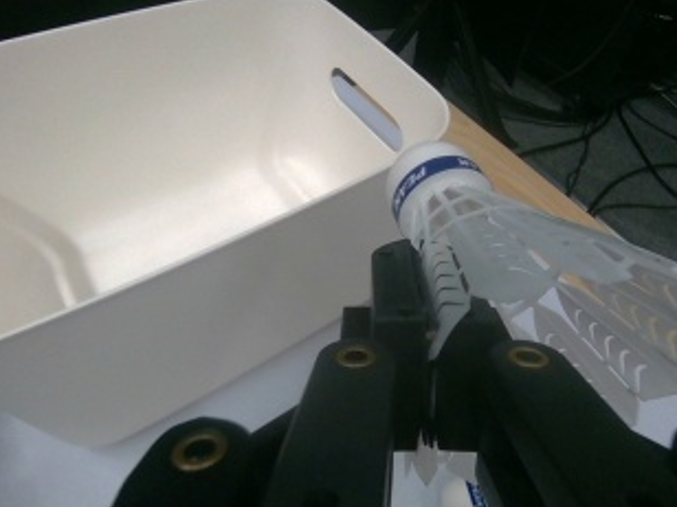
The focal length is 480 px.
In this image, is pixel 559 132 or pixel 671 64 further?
pixel 671 64

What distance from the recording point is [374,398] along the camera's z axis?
0.062 meters

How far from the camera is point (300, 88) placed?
14.39 inches

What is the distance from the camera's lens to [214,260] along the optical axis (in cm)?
19.5

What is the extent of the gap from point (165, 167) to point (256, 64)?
0.339 feet

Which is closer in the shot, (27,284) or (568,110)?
(27,284)

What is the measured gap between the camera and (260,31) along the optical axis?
0.338 m

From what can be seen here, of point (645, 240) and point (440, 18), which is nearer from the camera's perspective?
point (645, 240)

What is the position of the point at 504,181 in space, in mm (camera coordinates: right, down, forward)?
(163, -71, 460)

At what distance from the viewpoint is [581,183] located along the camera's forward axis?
135.3 cm

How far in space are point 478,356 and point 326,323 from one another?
0.814 ft

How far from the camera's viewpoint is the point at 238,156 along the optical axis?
40.3cm

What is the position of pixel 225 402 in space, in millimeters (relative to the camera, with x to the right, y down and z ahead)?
(-70, 93, 300)

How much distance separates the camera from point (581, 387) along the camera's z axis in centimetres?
6.2

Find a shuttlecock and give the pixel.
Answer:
(515, 251)

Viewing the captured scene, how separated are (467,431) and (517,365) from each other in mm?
16

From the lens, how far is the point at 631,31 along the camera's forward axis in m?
1.212

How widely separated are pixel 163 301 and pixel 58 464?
0.515 ft
